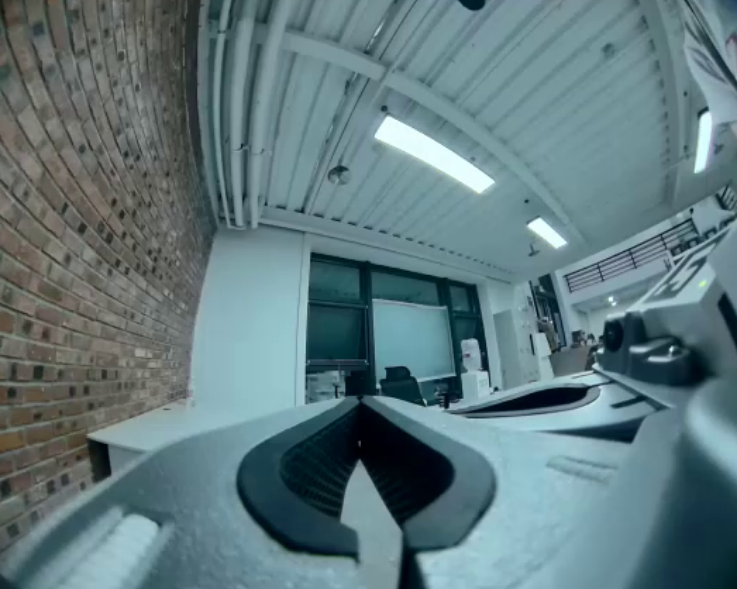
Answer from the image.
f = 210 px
depth check: the spot at pixel column 362, row 214 vs the spot at pixel column 453, row 152, which is farther Answer: The spot at pixel column 362, row 214 is deeper.
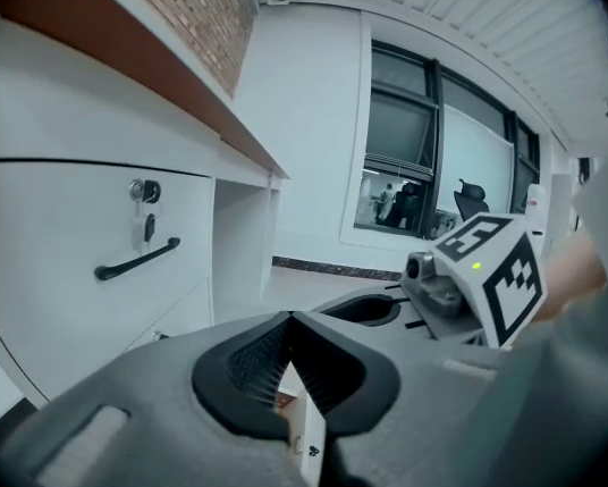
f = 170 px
depth check: the spot at pixel column 397, row 125 vs the spot at pixel column 270, row 178, which is farther Answer: The spot at pixel column 397, row 125 is deeper.
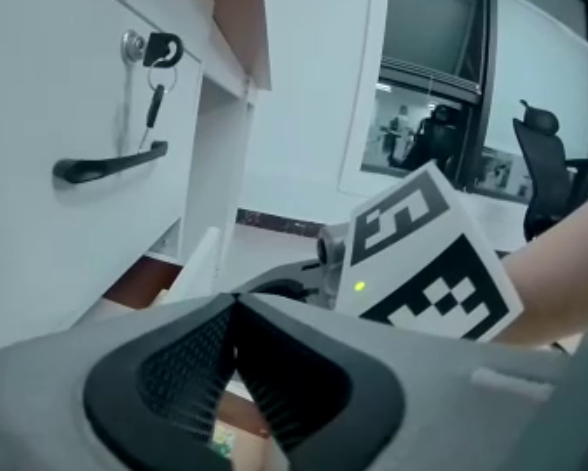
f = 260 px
depth check: the spot at pixel column 60, row 316 vs the spot at pixel column 0, row 79, which is farther Answer: The spot at pixel column 60, row 316 is deeper.
